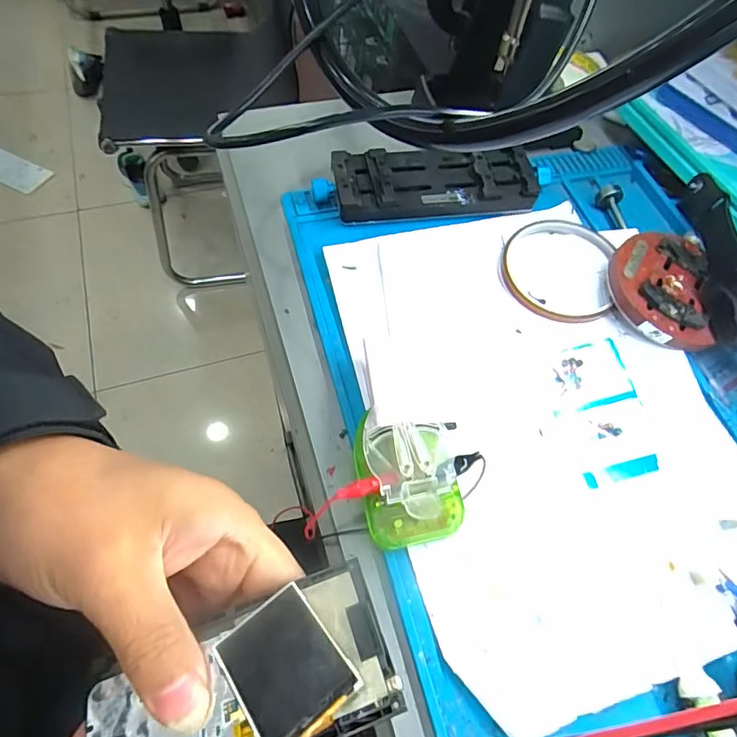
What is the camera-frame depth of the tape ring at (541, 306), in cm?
34.7
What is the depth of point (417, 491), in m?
0.23
